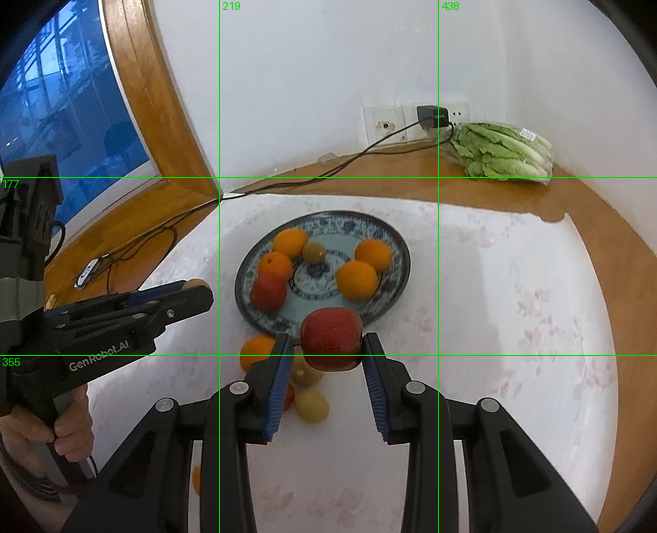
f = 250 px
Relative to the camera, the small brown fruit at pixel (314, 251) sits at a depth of 25.4 cm.
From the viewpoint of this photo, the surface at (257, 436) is 6.4 cm away.
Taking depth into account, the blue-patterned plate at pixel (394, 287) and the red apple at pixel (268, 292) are 10.9 cm apart.
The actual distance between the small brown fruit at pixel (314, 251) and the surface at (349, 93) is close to 36.7 cm.
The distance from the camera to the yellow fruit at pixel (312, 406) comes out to 15.5 cm.
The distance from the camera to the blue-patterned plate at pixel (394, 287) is 21.5 cm.
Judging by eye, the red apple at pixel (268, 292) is 21.5 cm from the camera.
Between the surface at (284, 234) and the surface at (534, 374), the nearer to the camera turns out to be the surface at (534, 374).
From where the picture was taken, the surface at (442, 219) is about 28.5 cm away.
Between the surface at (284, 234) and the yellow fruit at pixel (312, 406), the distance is 17.6 cm.
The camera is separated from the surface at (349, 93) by 40.1 cm.
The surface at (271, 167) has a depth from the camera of 48.1 cm.
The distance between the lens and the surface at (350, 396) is 17.2 cm.
